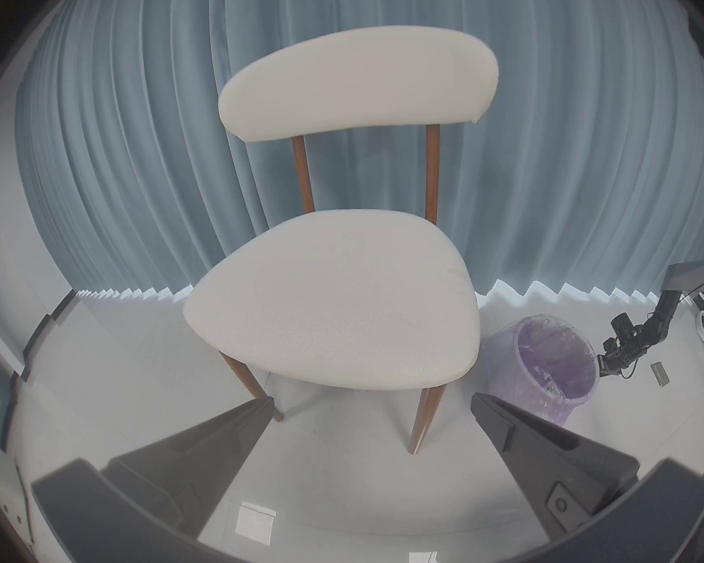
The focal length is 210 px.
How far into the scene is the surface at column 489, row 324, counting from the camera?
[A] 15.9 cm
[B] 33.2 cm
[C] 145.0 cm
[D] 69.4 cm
[D] 69.4 cm
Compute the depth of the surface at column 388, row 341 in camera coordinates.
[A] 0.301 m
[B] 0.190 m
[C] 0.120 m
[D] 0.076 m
[B] 0.190 m
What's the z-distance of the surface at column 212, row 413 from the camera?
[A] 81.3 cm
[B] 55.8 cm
[B] 55.8 cm
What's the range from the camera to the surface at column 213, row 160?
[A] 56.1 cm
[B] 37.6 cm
[A] 56.1 cm
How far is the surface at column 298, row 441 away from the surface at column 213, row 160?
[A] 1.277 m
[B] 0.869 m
[B] 0.869 m
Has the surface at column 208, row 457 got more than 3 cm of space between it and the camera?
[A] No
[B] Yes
[B] Yes
